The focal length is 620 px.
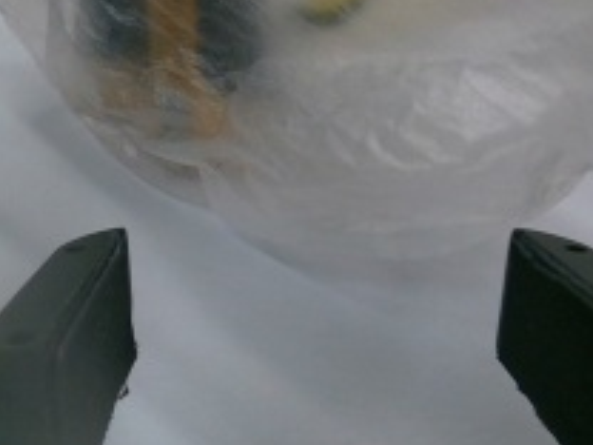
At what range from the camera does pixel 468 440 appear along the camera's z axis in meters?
0.186

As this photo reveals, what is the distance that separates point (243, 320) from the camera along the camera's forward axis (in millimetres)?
216

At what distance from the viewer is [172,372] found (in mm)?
197

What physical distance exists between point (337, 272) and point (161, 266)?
67mm

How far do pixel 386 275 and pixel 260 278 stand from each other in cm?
4.8

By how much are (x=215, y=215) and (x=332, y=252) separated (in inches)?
2.03

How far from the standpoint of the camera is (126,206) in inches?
10.21

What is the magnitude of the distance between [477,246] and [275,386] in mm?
106

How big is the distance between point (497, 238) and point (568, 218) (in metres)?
0.040

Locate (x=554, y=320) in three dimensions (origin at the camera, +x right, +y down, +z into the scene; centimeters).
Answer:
(3.7, 1.4, 9.2)

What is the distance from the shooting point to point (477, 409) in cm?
19.5

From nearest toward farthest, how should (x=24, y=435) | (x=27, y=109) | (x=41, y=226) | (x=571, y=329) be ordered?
(x=24, y=435) → (x=571, y=329) → (x=41, y=226) → (x=27, y=109)

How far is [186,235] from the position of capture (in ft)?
0.813

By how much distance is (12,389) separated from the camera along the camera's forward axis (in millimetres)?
63

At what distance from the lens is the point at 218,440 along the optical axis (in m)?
0.180

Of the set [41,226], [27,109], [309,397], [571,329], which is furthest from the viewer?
[27,109]

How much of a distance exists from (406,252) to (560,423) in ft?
0.506

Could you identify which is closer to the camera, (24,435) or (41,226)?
(24,435)

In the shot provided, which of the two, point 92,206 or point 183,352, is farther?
point 92,206

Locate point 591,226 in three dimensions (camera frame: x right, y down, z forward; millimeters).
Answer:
(125, 2, 269)

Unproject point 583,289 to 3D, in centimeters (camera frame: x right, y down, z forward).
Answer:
(3.9, 0.9, 8.6)

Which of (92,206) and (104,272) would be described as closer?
(104,272)

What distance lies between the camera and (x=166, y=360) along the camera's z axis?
20.1cm
